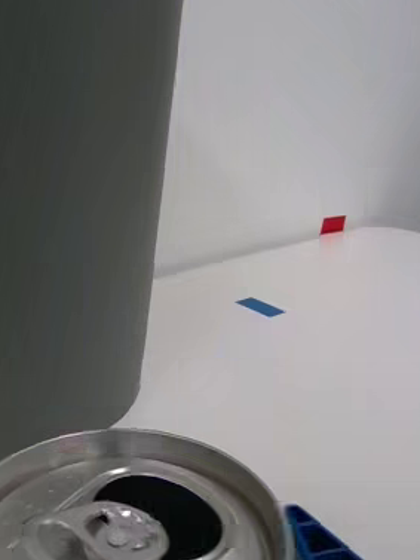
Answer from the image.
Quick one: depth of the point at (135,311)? Estimated at 288 millimetres.
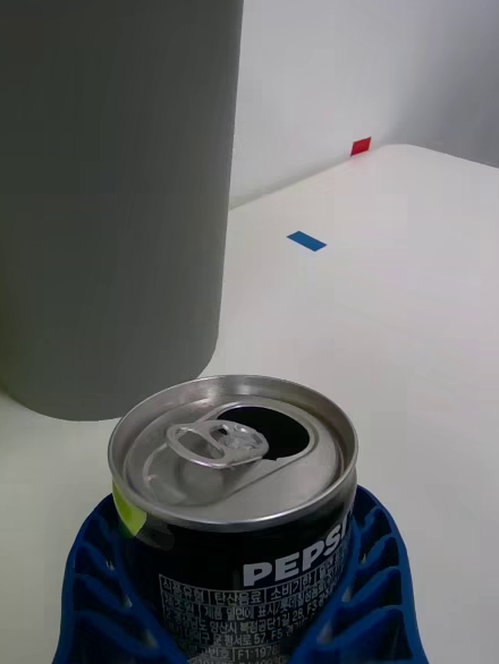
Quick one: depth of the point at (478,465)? Estimated at 251 millimetres.
